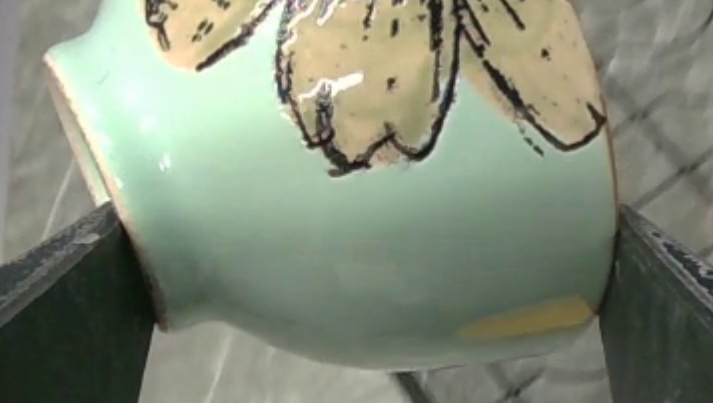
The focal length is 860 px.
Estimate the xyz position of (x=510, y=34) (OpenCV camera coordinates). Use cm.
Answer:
(2.1, -2.2, 11.3)

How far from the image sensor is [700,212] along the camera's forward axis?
1.341ft

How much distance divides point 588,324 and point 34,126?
18.26 inches

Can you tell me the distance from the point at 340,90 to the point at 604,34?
372 millimetres

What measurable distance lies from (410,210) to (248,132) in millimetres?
24

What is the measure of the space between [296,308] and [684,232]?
328 millimetres

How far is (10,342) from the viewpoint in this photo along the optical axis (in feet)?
0.307

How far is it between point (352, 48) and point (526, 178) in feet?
0.096

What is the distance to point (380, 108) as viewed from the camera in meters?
0.114

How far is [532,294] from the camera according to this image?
12.3cm

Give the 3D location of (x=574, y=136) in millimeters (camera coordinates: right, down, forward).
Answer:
(30, -9, 116)

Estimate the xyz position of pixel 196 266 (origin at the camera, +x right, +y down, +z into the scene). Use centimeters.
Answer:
(-2.2, 0.9, 12.7)

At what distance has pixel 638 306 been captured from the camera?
0.393ft

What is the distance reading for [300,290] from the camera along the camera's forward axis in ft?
0.406

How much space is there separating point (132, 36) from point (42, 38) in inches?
18.25

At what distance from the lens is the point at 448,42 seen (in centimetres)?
11.2

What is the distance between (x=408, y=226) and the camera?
117mm

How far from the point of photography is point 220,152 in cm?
12.0
